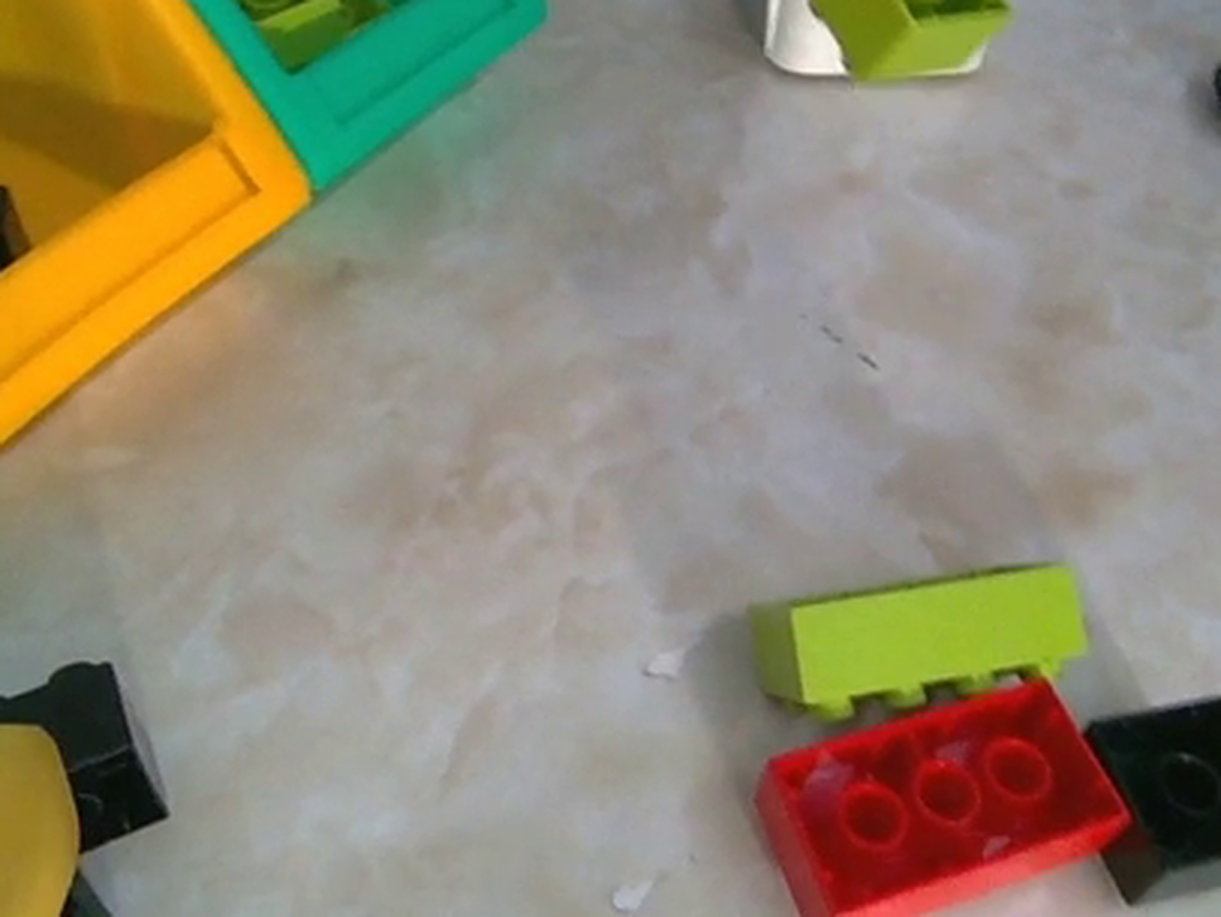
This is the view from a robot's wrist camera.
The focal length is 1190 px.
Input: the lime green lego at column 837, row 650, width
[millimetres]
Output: 20
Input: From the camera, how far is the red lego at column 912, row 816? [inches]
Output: 8.9
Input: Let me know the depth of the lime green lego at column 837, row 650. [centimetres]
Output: 23.7
